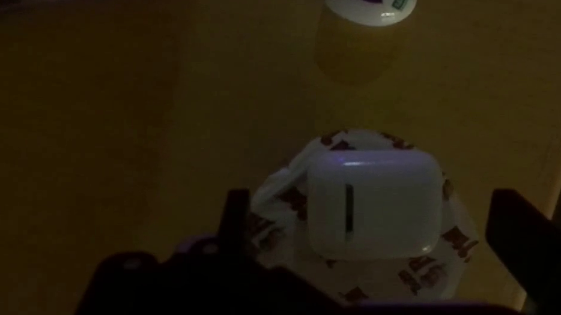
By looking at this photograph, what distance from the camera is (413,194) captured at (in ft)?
0.56

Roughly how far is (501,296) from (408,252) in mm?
148

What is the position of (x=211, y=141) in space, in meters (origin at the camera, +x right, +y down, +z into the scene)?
(-0.041, -0.010, 0.263)

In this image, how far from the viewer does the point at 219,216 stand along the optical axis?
26.7cm

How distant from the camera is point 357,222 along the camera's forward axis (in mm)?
170

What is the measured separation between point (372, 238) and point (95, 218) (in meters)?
0.17

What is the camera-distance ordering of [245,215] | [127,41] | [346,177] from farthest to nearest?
[127,41], [346,177], [245,215]

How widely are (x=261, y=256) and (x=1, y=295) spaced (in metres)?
0.18

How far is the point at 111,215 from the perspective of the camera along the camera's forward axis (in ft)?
0.87

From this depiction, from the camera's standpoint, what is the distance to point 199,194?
0.27m

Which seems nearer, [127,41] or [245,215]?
[245,215]

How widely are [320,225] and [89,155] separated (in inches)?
6.17

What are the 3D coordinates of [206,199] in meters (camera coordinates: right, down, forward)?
(-0.044, 0.025, 0.266)

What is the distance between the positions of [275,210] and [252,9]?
5.22 inches

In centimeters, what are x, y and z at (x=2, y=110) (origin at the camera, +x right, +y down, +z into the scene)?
(-15.8, -2.7, 25.5)

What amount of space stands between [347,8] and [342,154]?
0.11 m

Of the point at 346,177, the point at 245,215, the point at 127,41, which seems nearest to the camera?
the point at 245,215

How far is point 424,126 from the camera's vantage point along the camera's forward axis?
0.884ft

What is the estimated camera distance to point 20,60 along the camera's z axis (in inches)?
9.98

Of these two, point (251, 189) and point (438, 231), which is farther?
point (251, 189)

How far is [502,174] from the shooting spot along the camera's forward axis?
0.27 meters

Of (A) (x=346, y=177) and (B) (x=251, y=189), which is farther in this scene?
(B) (x=251, y=189)

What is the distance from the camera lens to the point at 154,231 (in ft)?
0.87
